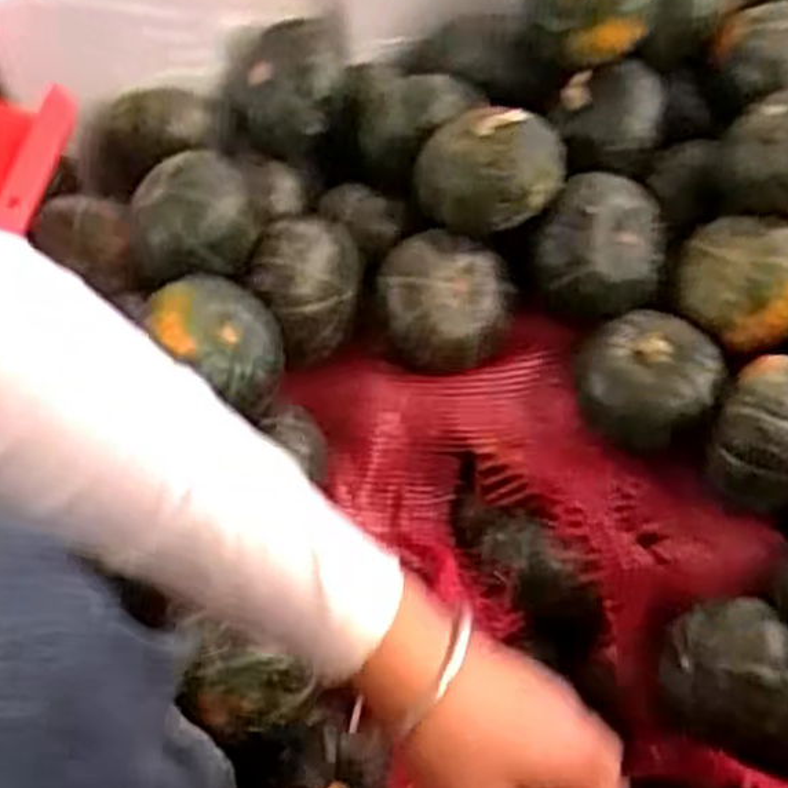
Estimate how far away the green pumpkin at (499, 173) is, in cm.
74.2
